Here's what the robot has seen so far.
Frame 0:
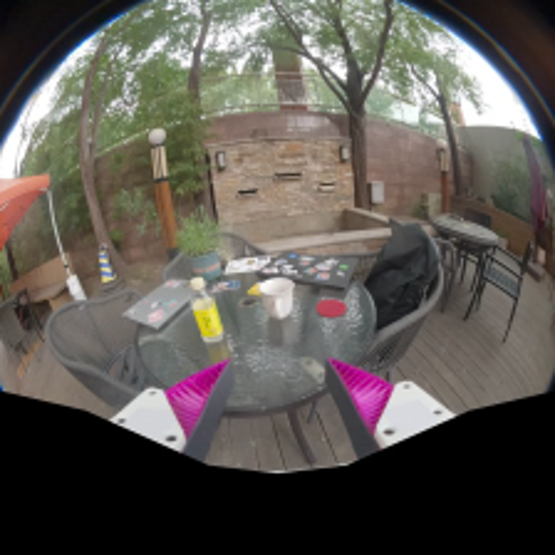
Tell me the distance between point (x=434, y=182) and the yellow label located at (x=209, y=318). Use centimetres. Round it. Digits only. 617
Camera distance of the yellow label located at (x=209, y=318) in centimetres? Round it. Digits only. 52
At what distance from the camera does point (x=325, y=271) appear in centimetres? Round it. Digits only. 83
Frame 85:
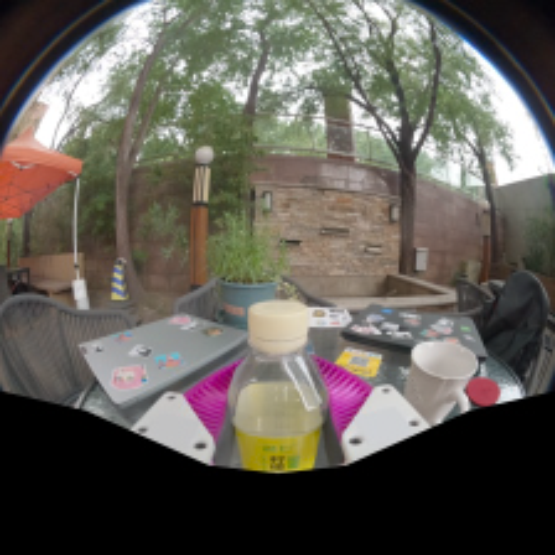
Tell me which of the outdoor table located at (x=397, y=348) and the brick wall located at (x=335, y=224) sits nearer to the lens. outdoor table
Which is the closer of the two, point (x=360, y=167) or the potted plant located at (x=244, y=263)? potted plant located at (x=244, y=263)
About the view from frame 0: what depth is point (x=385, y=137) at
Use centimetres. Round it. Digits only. 338
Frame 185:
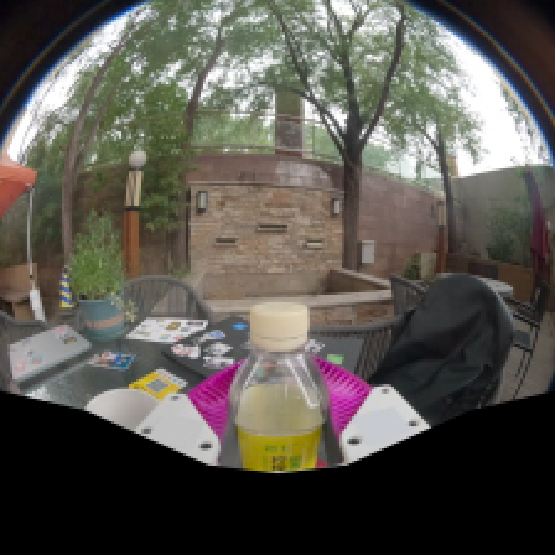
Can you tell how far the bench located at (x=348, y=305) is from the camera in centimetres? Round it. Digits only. 179
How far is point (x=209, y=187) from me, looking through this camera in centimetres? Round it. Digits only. 287
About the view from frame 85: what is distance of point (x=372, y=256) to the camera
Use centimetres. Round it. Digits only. 337
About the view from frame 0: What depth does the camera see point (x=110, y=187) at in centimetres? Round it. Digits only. 230
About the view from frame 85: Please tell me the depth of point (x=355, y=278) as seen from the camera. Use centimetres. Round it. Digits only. 339
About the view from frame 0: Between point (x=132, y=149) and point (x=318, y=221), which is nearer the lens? point (x=132, y=149)
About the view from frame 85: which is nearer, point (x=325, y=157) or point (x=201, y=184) point (x=201, y=184)
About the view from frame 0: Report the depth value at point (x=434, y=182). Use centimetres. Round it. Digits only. 414
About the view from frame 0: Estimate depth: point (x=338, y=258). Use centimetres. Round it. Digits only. 92
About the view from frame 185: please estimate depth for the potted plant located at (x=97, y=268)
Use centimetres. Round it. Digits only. 44
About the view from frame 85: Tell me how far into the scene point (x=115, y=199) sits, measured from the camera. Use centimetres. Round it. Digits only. 235
